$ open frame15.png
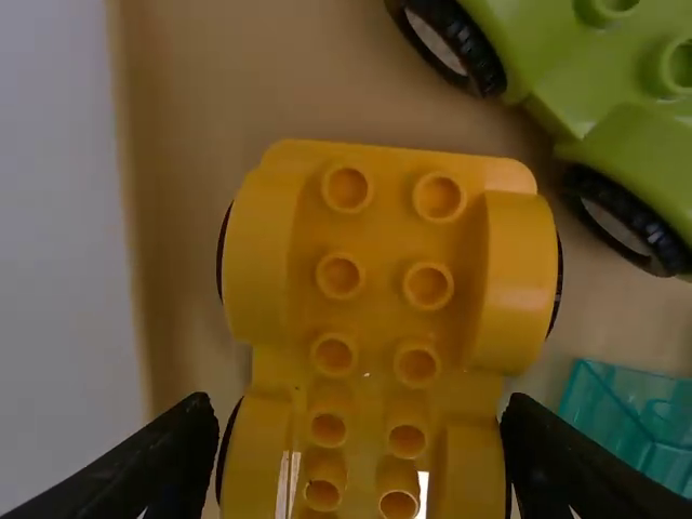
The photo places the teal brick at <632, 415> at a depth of 3.6 in.
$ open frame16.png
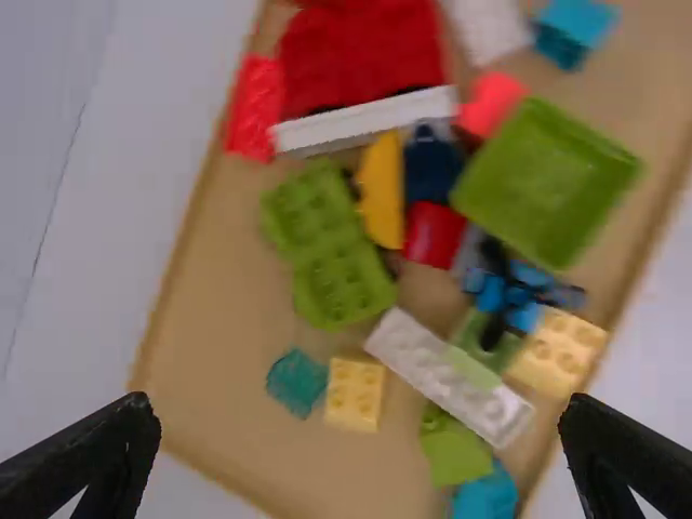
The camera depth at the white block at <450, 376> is 9.6 in.
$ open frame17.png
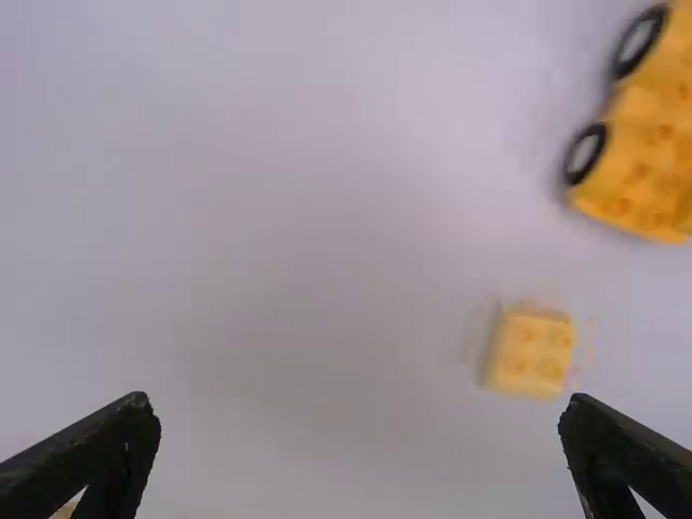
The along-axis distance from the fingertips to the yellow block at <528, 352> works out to 3.7 in.
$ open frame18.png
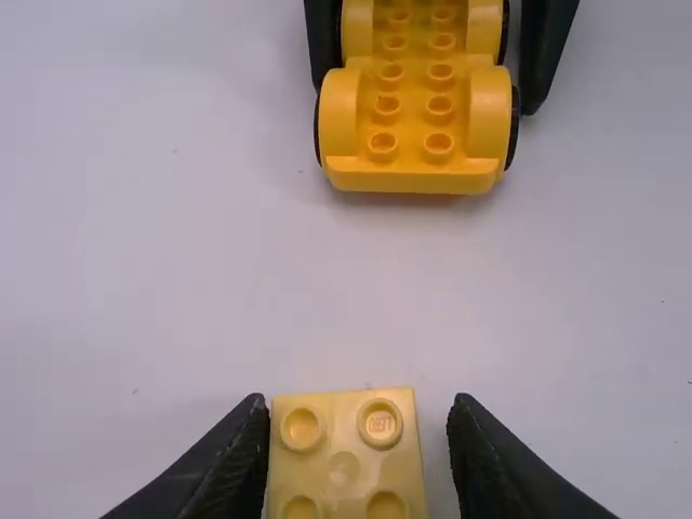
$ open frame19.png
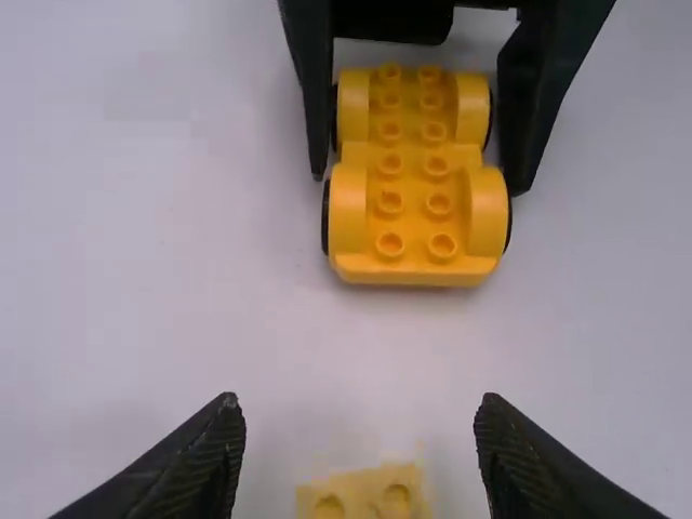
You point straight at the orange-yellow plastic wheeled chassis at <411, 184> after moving 0.7 in right and 1.4 in up.
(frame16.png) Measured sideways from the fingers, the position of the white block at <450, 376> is 2.1 in right.
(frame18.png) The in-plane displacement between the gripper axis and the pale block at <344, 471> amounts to 0.1 in left and 0.1 in down.
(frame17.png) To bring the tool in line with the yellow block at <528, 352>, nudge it right.
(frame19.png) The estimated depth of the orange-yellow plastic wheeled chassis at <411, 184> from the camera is 5.5 in.
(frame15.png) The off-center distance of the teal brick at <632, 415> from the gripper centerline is 2.4 in right.
